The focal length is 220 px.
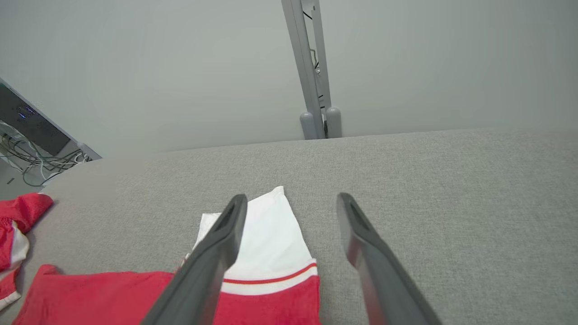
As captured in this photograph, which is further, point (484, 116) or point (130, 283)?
point (484, 116)

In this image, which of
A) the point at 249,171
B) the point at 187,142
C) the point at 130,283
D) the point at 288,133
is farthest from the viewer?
the point at 187,142

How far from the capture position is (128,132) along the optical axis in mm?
814

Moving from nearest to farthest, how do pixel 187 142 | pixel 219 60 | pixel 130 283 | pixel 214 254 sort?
pixel 214 254
pixel 130 283
pixel 219 60
pixel 187 142

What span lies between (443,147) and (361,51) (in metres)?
0.301

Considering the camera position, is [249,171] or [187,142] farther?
[187,142]

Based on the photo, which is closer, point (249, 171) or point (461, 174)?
point (461, 174)

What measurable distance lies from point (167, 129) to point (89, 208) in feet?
1.459

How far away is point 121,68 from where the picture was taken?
606 millimetres

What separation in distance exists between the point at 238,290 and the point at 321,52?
1.615ft

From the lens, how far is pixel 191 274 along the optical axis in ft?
0.205

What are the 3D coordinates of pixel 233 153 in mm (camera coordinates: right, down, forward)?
(-98, -14, 395)

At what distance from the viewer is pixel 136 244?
0.297 meters

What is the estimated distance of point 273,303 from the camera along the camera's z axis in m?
0.203

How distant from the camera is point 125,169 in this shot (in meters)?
0.449

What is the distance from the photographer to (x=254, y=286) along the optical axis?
0.722 feet

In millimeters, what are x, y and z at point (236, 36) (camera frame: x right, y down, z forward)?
(-118, -281, 500)

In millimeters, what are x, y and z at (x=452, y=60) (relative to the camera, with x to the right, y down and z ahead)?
(352, -219, 473)

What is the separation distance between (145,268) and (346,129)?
1.923 ft

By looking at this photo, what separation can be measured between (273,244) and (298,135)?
19.55 inches

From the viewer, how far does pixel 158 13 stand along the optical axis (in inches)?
18.98

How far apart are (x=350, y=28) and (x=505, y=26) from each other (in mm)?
291

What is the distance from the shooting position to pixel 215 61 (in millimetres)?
553
